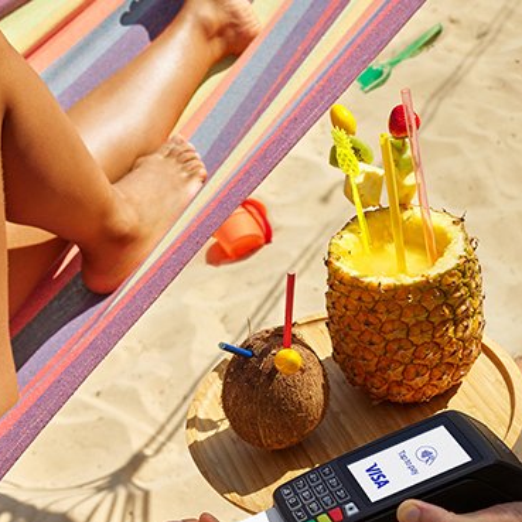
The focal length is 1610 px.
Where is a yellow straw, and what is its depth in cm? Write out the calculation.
Position in the image: (393, 203)
Edges: (384, 133), (403, 273)
Apparent size = sqrt((403 - 384)**2 + (273 - 133)**2) = 141 px
Actual size ~ 13.0 cm
Depth = focal length * actual size / apparent size = 1610 * 13.0 / 141 = 148.4 cm
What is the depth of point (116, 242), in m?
2.08
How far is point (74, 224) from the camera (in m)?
2.01
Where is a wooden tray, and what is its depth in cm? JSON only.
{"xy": [340, 422], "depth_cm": 153.4}
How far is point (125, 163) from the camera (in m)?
2.27
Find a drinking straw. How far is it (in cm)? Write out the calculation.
Position in the image: (419, 174)
Edges: (405, 88), (433, 262)
Apparent size = sqrt((433 - 405)**2 + (262 - 88)**2) = 176 px
Actual size ~ 16.1 cm
Depth = focal length * actual size / apparent size = 1610 * 16.1 / 176 = 147.3 cm
